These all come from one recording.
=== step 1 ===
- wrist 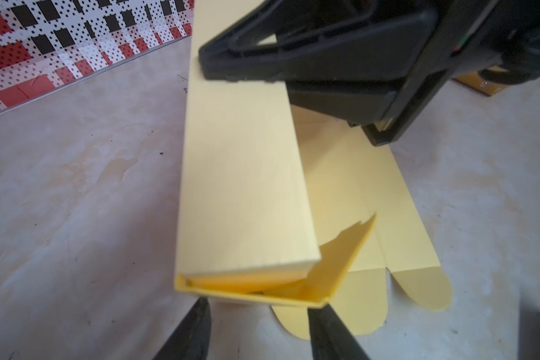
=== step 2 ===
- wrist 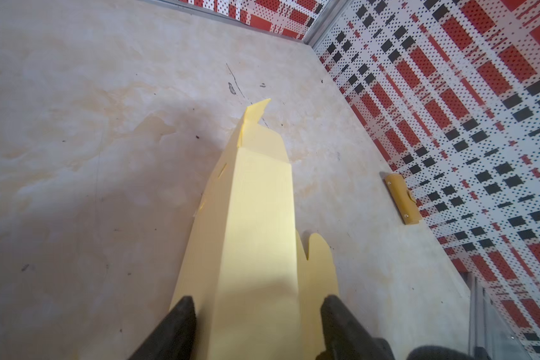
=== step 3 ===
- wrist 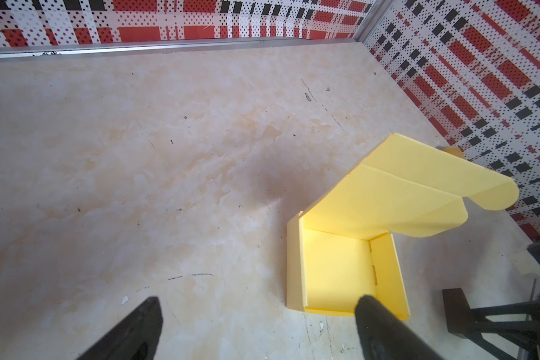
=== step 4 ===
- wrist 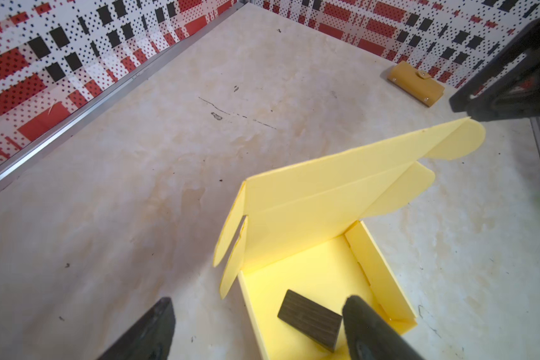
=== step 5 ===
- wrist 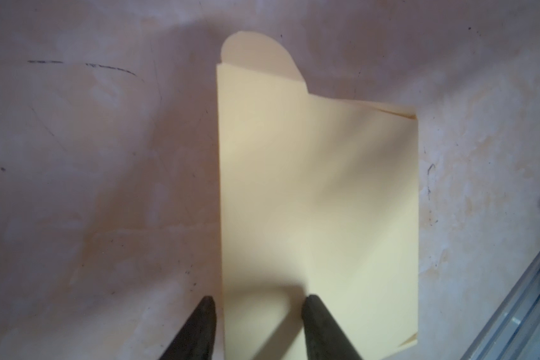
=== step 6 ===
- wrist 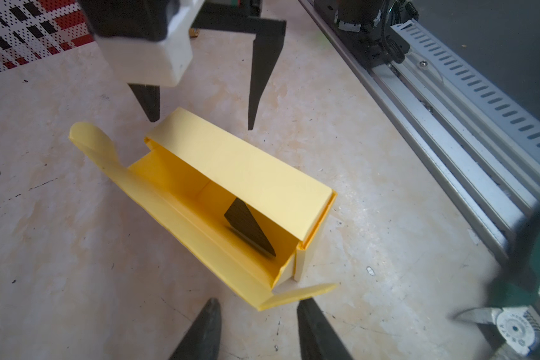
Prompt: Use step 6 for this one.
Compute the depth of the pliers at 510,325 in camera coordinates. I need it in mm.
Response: The camera sees the pliers at 510,325 at a depth of 161 mm.

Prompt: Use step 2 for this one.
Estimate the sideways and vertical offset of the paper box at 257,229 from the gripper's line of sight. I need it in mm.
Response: To aim the arm at the paper box at 257,229, jog it 0 mm to the left and 22 mm up.

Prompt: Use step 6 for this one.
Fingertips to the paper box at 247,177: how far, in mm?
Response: The gap between the jaw tips and the paper box at 247,177 is about 75 mm.

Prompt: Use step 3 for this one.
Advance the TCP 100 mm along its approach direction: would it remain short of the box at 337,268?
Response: yes

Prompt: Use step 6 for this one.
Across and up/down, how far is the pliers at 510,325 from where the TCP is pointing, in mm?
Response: The gripper is lined up with the pliers at 510,325 once it moves 190 mm to the right and 72 mm down.

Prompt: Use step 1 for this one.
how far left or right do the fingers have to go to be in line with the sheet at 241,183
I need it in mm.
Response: The sideways correction needed to align the end effector with the sheet at 241,183 is 5 mm to the left.

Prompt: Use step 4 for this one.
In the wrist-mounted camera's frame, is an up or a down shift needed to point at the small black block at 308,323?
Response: From the wrist cam's viewpoint, getting the tool on the small black block at 308,323 means going down.

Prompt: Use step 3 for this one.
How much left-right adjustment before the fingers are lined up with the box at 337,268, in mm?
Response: In the left-right direction, the box at 337,268 is displaced from the claw by 111 mm to the right.

